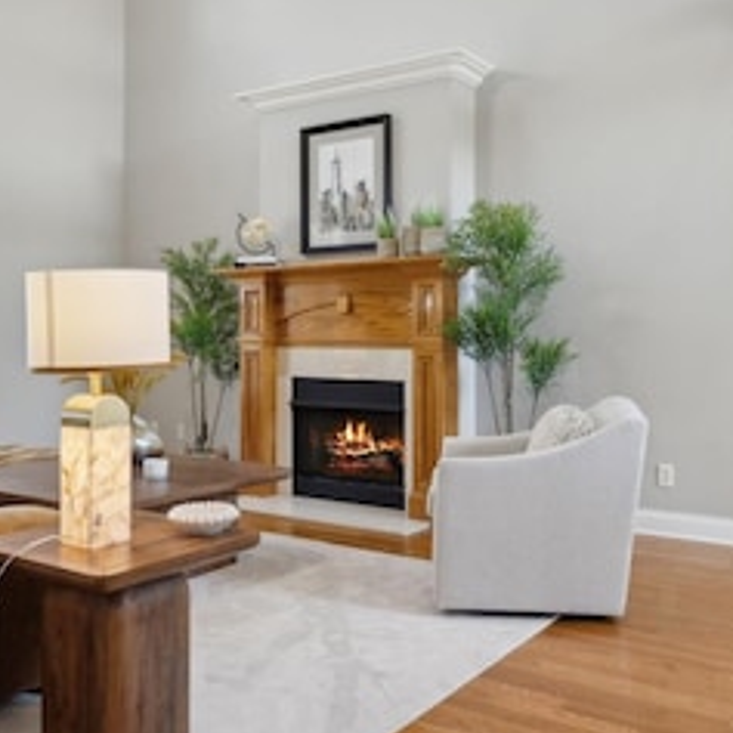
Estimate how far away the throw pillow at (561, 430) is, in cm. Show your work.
Endpoints: (526, 445), (597, 424)
Real size: about 30.2 cm
Size in pixels = sqrt((597 - 526)^2 + (445 - 424)^2) = 74 px
Focal length: about 860 px
Depth = focal length * real size / size in pixels = 860 * 30.2 / 74 = 351.0 cm
